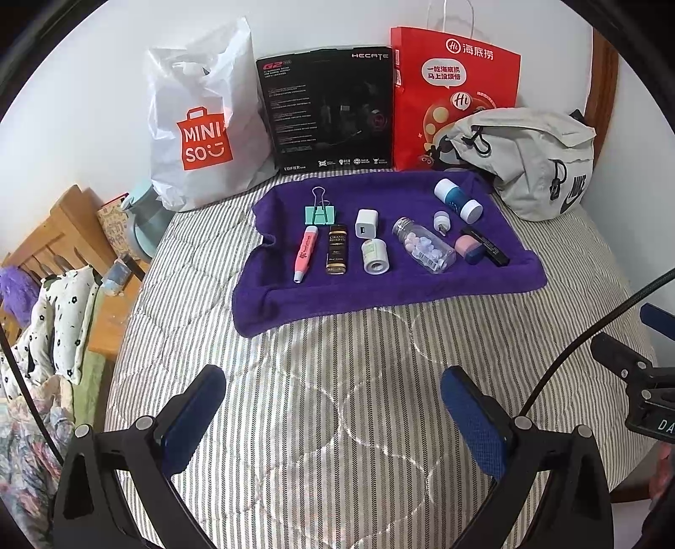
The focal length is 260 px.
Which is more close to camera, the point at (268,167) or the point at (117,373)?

The point at (117,373).

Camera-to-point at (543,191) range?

~27.9 centimetres.

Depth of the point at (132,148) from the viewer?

~41.8 centimetres.

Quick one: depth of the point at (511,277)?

~25.0 centimetres.

